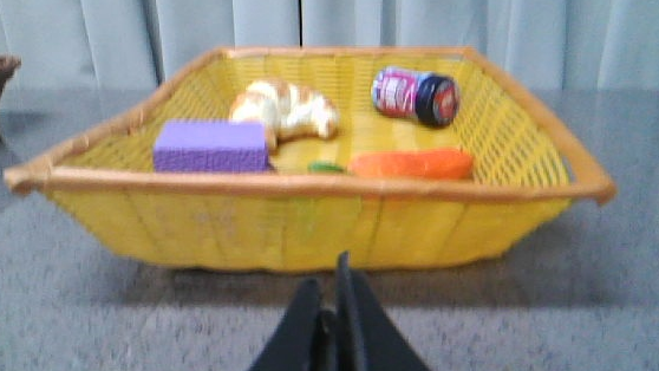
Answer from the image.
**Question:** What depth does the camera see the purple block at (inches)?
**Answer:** 12.7 inches.

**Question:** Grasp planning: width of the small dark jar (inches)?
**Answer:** Roughly 1.8 inches.

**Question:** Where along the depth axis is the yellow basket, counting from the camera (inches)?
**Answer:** That's 11.1 inches.

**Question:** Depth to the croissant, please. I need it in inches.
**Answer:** About 20.7 inches from the camera.

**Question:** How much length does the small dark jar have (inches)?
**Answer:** I'd guess 3.5 inches.

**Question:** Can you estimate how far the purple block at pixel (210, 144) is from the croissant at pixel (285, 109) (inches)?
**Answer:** roughly 8.2 inches

